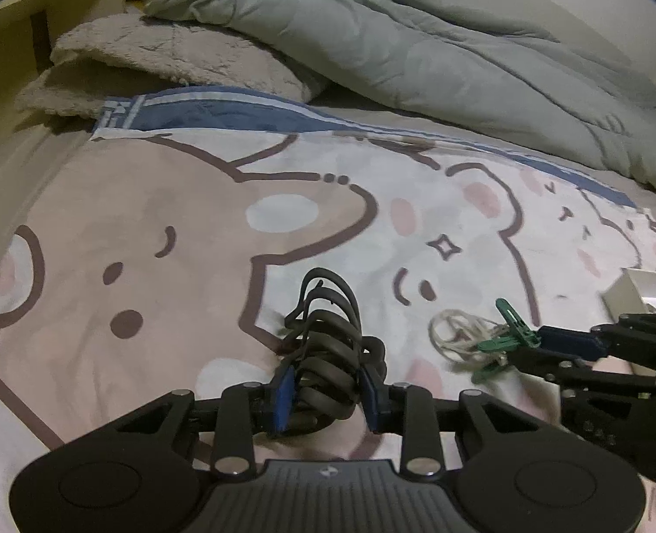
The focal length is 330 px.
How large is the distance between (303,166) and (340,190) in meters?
0.051

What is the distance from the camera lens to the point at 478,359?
8.39 inches

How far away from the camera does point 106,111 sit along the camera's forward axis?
1.109ft

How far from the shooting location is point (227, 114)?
13.99 inches

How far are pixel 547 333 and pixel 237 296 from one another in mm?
222

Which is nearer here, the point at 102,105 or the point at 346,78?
the point at 102,105

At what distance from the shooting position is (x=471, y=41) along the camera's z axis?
1.624ft

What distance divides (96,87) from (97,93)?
13mm

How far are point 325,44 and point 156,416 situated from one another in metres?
0.487

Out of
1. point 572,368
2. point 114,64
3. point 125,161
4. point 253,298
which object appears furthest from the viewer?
point 114,64

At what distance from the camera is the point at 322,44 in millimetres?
393

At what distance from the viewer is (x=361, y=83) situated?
454 millimetres

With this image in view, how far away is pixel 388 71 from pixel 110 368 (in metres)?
0.516

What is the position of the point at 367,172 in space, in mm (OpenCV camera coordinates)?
(41, -98, 328)

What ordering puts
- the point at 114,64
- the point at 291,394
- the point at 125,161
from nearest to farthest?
the point at 291,394, the point at 125,161, the point at 114,64

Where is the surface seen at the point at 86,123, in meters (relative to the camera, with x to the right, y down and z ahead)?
(-0.378, -0.237, 0.371)

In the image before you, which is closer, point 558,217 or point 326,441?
point 326,441

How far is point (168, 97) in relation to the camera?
342 millimetres

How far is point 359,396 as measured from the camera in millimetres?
131

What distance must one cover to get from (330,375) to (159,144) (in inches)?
12.58

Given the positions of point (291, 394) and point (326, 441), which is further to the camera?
point (326, 441)

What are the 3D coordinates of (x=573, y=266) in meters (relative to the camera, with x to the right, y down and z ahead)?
(0.279, -0.007, 0.292)

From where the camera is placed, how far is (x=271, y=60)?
40.4cm
